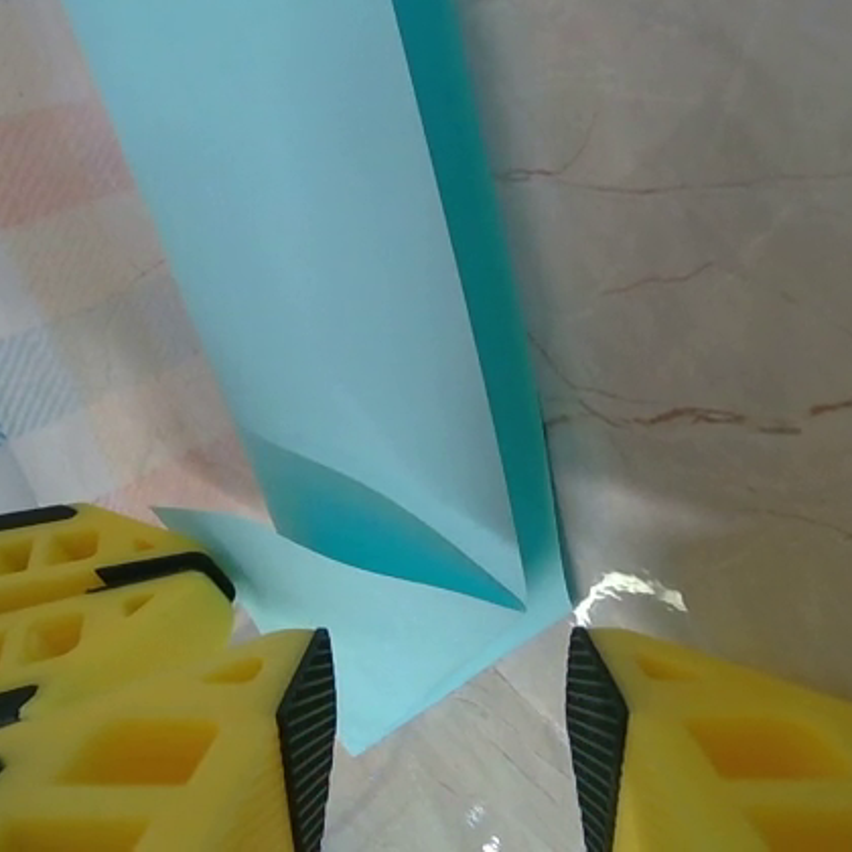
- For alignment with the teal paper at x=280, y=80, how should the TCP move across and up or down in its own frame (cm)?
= left 2.2, then up 6.1
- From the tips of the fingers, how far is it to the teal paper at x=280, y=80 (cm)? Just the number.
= 7.5
